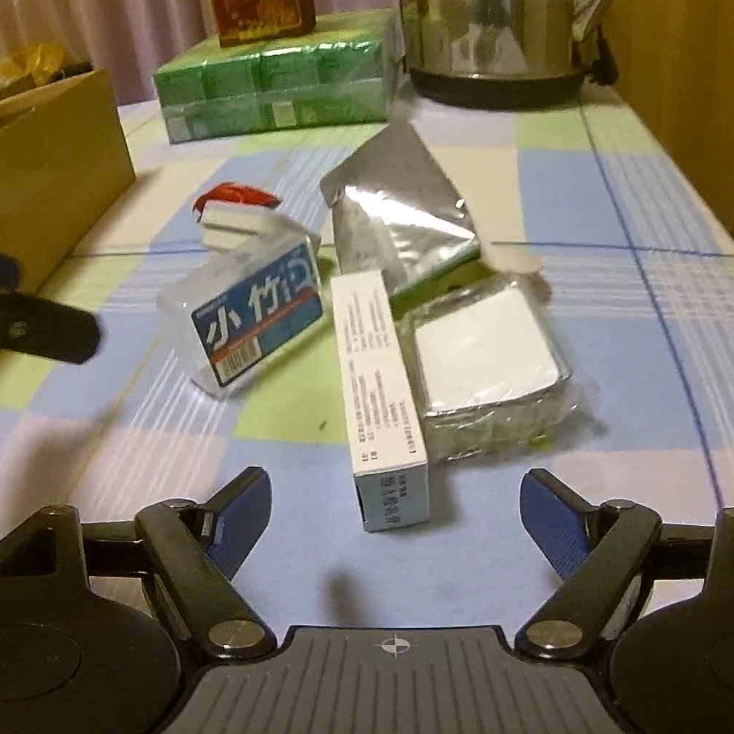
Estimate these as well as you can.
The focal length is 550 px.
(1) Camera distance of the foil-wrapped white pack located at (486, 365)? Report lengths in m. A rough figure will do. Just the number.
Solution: 0.23
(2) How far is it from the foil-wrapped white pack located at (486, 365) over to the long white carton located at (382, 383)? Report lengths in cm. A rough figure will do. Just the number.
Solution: 5
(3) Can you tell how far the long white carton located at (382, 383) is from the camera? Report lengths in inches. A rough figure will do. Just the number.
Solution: 8
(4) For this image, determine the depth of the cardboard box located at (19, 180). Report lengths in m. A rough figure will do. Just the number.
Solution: 0.33
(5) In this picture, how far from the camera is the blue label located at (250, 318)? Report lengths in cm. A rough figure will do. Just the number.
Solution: 27
